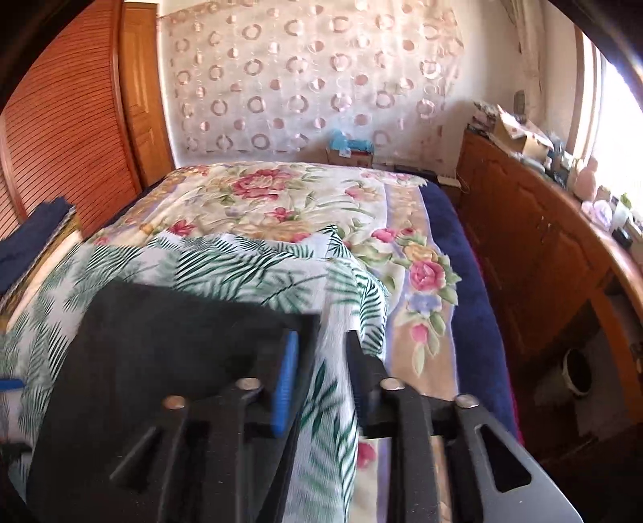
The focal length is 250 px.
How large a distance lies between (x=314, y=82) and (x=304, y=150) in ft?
1.75

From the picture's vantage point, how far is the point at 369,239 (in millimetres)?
689

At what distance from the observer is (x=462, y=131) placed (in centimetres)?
135.3

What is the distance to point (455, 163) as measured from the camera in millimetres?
1527

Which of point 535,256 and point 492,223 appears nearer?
point 535,256

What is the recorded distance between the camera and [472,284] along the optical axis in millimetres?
535

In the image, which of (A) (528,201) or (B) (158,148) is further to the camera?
(B) (158,148)

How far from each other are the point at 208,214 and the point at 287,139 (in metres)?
1.21

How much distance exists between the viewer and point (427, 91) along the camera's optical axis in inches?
48.25

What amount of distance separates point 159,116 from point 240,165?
123.5 cm

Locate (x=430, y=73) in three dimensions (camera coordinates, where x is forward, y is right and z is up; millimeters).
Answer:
(1131, 726, 1328)

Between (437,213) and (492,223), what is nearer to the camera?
(437,213)

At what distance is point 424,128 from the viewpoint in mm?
1412

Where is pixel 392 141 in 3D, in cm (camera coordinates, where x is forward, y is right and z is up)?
(153.2, 50.7, 93.4)

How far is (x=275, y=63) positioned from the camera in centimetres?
126.9

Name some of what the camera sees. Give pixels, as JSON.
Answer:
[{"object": "black garment", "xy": [161, 342]}]

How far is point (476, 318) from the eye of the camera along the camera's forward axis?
0.46 meters

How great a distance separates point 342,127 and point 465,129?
894 mm
